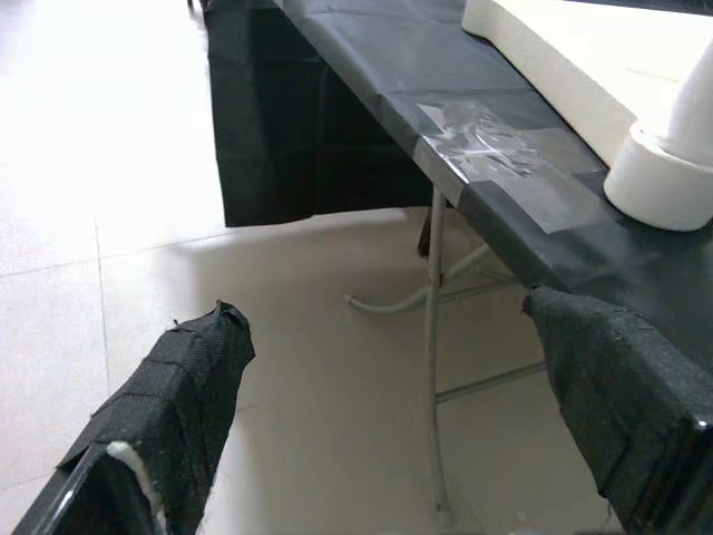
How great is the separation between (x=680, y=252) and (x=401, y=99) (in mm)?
188

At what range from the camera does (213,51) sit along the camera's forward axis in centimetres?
72.4

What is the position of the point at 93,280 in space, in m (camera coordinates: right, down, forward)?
(-0.594, 0.032, 1.017)

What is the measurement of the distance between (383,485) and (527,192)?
0.704m

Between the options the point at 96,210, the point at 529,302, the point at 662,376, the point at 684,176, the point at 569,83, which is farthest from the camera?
the point at 96,210

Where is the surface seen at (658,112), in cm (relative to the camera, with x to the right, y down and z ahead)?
(15.0, -7.7, 22.2)

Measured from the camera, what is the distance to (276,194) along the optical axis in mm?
921

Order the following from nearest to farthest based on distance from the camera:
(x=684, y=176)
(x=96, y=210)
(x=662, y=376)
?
(x=662, y=376)
(x=684, y=176)
(x=96, y=210)

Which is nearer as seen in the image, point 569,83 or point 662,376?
point 662,376

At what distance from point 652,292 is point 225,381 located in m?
0.194

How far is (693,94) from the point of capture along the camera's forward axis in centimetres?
19.8

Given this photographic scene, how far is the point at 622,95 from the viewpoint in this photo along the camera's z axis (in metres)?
0.272

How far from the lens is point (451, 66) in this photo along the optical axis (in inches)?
14.13

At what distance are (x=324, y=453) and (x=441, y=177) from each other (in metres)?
0.695

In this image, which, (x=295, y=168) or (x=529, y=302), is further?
(x=295, y=168)

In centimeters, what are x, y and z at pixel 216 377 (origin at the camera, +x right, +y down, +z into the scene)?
(-2.5, 2.0, 8.1)

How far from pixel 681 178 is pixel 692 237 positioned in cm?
4.1

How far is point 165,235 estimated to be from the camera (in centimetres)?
114.5

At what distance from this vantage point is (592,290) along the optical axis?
0.641ft

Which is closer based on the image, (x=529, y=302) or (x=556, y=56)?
(x=529, y=302)

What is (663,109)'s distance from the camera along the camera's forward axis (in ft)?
0.714

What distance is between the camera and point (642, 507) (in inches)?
2.65
